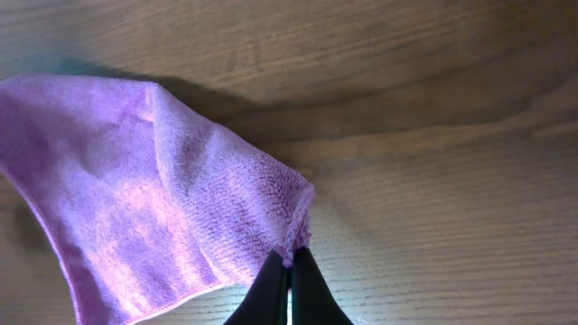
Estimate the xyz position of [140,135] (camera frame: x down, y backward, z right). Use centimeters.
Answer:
(-2.1, -23.8, -11.9)

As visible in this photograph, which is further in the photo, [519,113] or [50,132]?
[50,132]

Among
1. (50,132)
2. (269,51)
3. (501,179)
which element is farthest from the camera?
(50,132)

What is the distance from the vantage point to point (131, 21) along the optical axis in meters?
0.266

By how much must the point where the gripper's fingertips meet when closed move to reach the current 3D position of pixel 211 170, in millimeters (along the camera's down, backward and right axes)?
(-29, -81, -45)

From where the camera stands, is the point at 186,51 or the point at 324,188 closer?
the point at 324,188

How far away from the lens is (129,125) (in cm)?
24.2

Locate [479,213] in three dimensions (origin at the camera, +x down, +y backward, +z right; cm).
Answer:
(3.3, -18.2, 12.1)

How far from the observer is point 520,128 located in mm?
181

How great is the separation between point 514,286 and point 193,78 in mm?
267

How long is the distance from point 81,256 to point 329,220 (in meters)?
0.212

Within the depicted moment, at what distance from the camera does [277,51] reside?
22.7cm

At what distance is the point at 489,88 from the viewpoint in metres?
0.187

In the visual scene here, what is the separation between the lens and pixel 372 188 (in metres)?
0.200

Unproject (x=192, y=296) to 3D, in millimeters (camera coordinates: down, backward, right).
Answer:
(102, -219, -70)

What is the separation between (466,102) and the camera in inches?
7.47

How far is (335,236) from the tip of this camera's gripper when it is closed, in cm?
11.5

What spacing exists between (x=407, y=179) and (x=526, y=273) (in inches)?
3.37

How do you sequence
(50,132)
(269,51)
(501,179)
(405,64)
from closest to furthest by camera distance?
(501,179) < (405,64) < (269,51) < (50,132)

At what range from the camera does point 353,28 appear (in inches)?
8.40

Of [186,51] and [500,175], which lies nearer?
[500,175]

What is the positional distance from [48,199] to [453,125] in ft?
1.099

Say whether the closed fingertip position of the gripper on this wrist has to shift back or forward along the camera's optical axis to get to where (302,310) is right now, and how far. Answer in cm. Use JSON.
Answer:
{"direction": "back", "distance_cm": 3.7}

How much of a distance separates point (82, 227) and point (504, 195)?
0.319 metres

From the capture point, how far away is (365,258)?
19.7 centimetres

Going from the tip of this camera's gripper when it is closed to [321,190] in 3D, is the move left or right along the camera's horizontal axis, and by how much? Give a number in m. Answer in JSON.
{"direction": "right", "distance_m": 0.025}

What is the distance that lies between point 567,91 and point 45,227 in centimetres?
39.9
